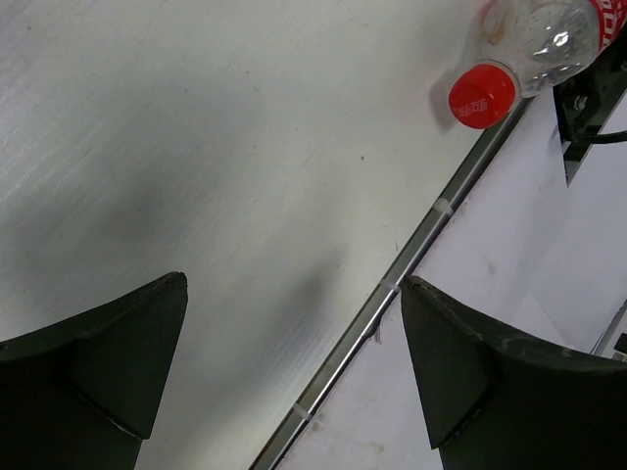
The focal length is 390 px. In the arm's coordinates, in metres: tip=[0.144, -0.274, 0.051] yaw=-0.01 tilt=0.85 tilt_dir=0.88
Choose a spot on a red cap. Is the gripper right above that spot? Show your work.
Red cap: pixel (482, 95)
Going straight down, the gripper lands at: (246, 256)
Error right in the image ~ 0.114 m
Error up in the image ~ 0.075 m
Image right, in the arm's axes = (cos(yaw), sin(yaw)) = (cos(-0.01), sin(-0.01)) = (1.000, -0.010)
Image up, in the arm's axes = (-sin(yaw), cos(yaw)) = (0.010, 1.000)
Move = error right * image right + error up * image up = 0.114 * (1.000, -0.010) + 0.075 * (0.010, 1.000) = (0.115, 0.074) m
Goal = tip + move = (0.144, -0.274) + (0.115, 0.074) = (0.259, -0.200) m
Length of the move = sqrt(0.115**2 + 0.074**2) = 0.137 m
Lined up (within 0.02 m)? 0.137 >= 0.02, so no
